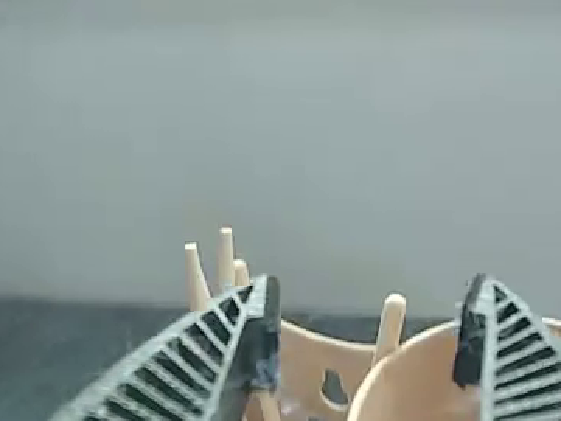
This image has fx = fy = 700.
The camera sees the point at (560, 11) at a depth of 0.335 m.
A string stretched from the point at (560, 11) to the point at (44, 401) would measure 0.376 m.
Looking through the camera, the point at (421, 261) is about 0.443 m away.
